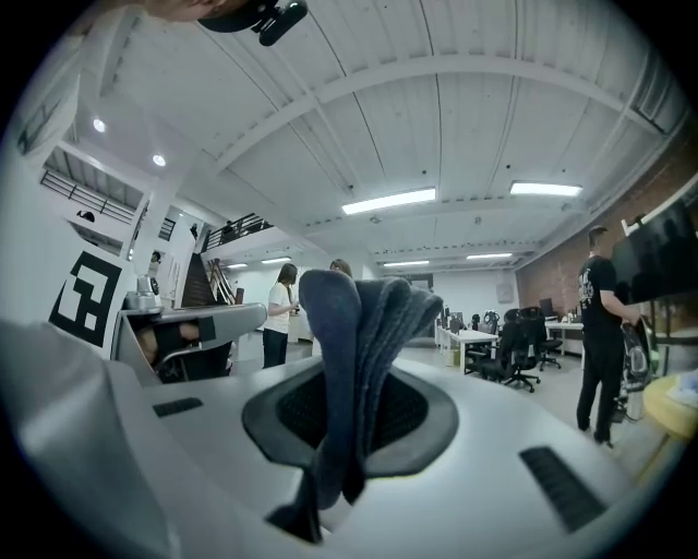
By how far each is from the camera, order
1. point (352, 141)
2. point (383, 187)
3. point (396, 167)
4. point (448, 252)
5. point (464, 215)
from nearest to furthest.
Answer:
point (352, 141) < point (396, 167) < point (383, 187) < point (464, 215) < point (448, 252)

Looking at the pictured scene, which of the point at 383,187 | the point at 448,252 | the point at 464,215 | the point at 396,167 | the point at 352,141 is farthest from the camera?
the point at 448,252

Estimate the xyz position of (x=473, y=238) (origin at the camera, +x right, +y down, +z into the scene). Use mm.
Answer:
(2941, -900, 3476)

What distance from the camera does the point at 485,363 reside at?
65.48 inches

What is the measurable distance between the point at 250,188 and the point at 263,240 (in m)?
1.940

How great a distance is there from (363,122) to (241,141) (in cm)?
135.4

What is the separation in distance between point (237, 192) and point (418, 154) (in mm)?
2592

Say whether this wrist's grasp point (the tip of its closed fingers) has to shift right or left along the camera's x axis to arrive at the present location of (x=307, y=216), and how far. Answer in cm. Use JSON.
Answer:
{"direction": "left", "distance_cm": 90.4}

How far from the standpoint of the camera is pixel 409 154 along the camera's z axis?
1.626m

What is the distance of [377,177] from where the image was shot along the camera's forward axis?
2032 mm

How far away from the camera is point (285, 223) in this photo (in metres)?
2.991

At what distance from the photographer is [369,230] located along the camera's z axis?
11.606 ft

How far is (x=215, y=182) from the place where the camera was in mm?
1817

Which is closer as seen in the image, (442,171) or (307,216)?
(442,171)

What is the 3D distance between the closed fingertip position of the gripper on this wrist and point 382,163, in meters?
2.246

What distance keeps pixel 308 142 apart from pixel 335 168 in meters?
0.492

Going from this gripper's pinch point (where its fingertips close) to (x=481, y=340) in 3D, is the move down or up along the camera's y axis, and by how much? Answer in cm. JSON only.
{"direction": "down", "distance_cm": 90.9}

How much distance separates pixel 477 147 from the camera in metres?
1.332

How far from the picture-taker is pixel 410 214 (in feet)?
8.350

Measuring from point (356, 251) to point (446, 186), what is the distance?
266.0cm

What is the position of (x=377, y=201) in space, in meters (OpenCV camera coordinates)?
(0.297, -0.917, 1.934)

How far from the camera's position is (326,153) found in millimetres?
1688

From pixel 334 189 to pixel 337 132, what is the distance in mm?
925

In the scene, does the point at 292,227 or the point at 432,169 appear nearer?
the point at 432,169

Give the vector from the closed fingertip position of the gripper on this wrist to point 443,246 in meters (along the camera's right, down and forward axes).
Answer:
(2.403, -0.832, 3.965)

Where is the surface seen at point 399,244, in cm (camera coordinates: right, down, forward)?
(118.3, -80.7, 413.1)

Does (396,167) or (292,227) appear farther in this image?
(292,227)
